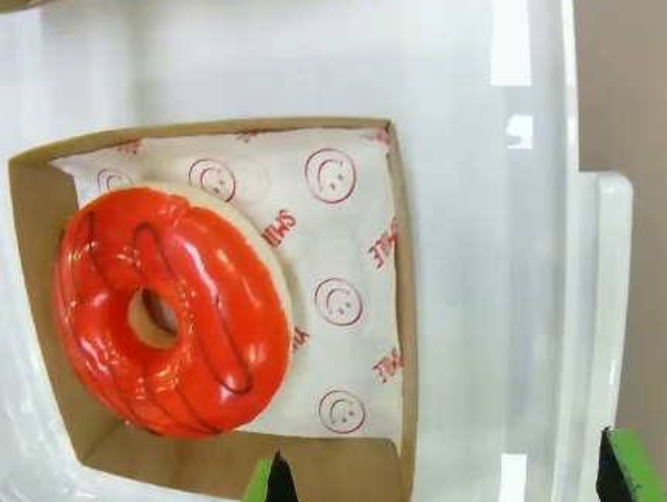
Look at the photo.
As far as I can tell, point (263,44) is eighteen centimetres from the camera.
The depth of point (483,282) is eighteen centimetres.
The distance between the lens and point (305,3) is seventeen centimetres.
From where the picture was taken, point (409,319) is about seventeen centimetres away.
From the viewpoint of this photo, point (458,394) is nineteen centimetres away.
From the lens, point (478,244) is about seventeen centimetres away.
The direct distance between point (458,394) and point (478,244) works out to six centimetres.
